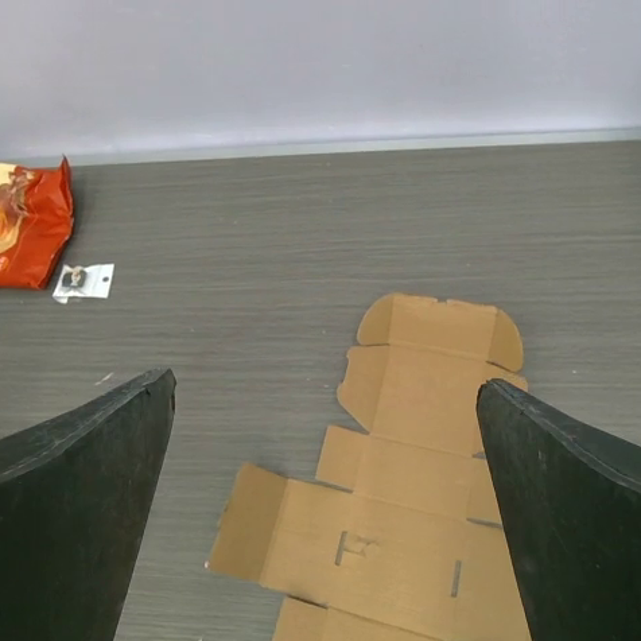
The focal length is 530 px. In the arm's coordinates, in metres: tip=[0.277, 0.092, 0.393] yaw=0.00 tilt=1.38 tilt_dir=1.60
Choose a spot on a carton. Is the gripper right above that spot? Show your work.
Carton: pixel (389, 552)
Spot straight below the gripper: (395, 540)
Gap right in the picture ≈ -0.006 m
Gap up in the picture ≈ -0.010 m
Picture right, in the arm's axes = (cos(yaw), sin(yaw)) = (cos(0.00), sin(0.00)) = (1.000, 0.000)
Picture up, in the arm's axes = (-sin(yaw), cos(yaw)) = (0.000, 1.000)
Move = gap right * picture right + gap up * picture up = -0.006 * (1.000, 0.000) + (-0.010) * (0.000, 1.000) = (-0.006, -0.010) m
Target = tip + move = (0.277, 0.092) + (-0.006, -0.010) = (0.271, 0.082) m
Distance to move = sqrt((-0.006)^2 + (-0.010)^2) = 0.012 m
Lined up (within 0.02 m)? 0.012 < 0.02, so yes
